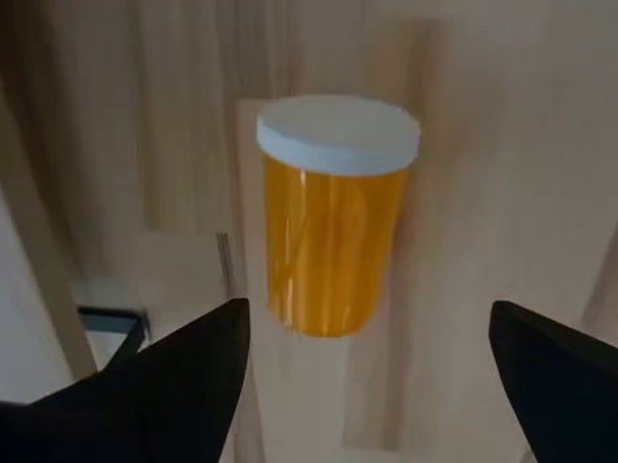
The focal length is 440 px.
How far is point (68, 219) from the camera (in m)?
0.169
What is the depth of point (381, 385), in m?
0.206
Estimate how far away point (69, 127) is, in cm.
15.0
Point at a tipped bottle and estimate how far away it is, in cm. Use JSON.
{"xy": [332, 217], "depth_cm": 11.3}
